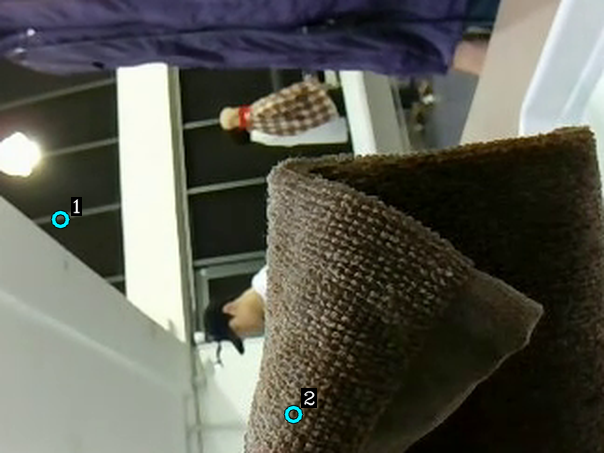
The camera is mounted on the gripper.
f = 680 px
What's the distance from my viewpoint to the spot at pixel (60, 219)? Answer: Around 5.8 meters.
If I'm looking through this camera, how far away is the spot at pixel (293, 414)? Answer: Around 0.1 meters.
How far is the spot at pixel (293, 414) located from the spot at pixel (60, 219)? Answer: Around 6.1 meters.
